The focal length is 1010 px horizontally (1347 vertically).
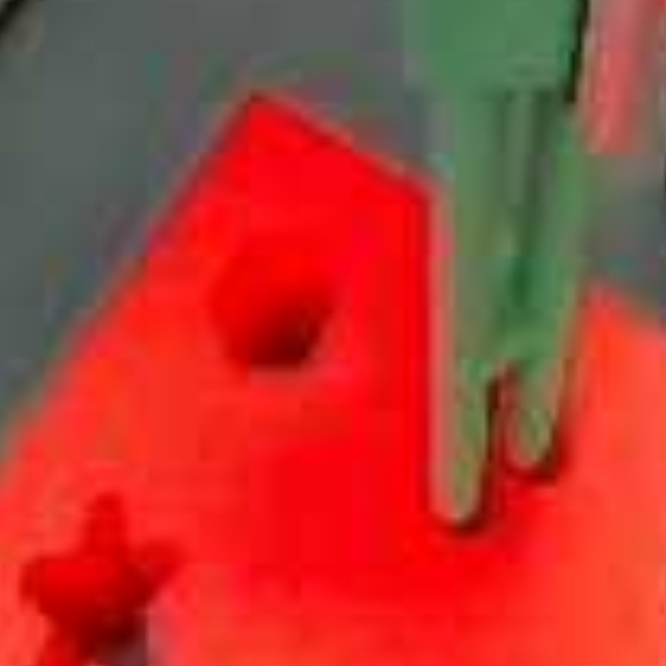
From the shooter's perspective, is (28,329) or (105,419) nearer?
(105,419)

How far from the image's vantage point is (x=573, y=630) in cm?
22.8

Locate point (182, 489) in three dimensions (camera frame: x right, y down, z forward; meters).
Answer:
(-0.036, 0.028, 0.252)

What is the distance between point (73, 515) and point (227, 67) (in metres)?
0.161

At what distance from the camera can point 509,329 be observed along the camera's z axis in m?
0.194

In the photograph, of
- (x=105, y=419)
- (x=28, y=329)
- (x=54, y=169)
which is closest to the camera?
(x=105, y=419)

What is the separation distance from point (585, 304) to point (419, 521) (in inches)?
2.45

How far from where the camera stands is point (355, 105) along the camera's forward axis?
1.175 ft

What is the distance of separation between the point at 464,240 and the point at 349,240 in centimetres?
11.2

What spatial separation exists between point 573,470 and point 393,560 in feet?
0.150

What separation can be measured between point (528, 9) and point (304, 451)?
0.142 meters

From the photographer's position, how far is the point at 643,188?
332 millimetres

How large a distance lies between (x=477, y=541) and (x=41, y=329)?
16.3cm

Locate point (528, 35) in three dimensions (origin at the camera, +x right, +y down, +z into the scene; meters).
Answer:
(0.025, -0.029, 0.127)

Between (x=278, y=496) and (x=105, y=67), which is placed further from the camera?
(x=105, y=67)

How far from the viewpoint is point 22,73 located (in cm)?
38.0

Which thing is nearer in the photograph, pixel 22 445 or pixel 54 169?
pixel 22 445

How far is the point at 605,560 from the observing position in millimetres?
233

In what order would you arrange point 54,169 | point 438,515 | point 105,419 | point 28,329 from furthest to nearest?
point 54,169
point 28,329
point 105,419
point 438,515

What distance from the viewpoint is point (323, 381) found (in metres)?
0.260

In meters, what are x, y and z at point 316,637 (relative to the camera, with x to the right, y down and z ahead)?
(-0.003, 0.051, 0.235)

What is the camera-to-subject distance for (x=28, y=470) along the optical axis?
25.8 centimetres

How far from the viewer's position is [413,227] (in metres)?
0.275
